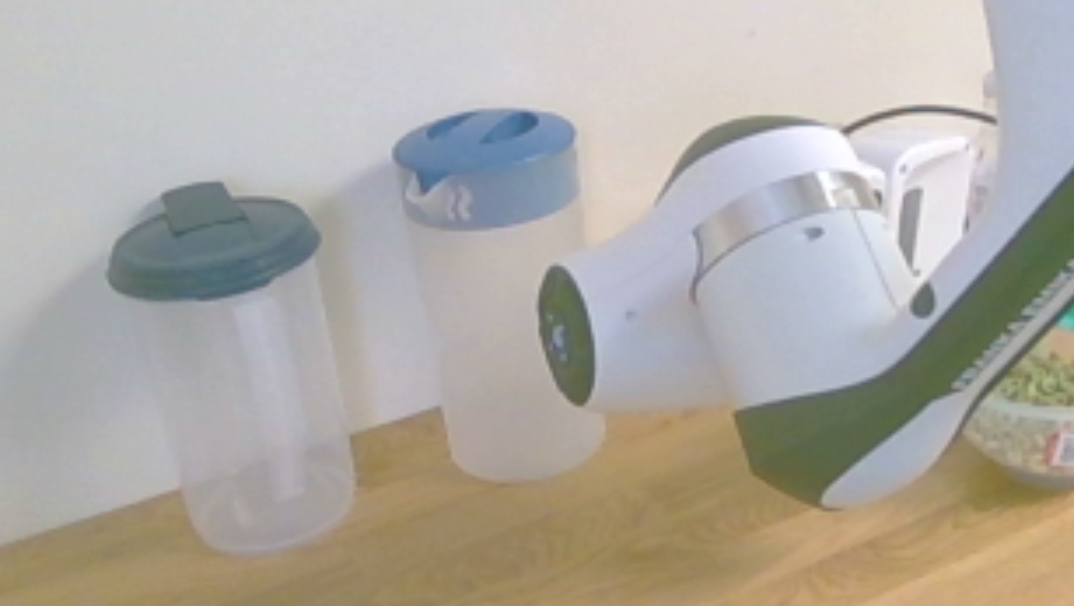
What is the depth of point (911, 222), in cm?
76.7
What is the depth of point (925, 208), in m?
0.77
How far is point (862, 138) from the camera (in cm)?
76.3
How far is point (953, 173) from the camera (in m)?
0.78
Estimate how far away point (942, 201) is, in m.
0.78
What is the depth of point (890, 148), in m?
0.74
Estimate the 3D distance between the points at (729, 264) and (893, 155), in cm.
16.9
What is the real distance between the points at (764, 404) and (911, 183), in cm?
21.5
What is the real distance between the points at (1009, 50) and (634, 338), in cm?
23.7
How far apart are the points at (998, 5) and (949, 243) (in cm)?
32.0
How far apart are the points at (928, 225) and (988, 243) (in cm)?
26.5
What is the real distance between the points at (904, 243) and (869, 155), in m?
0.06
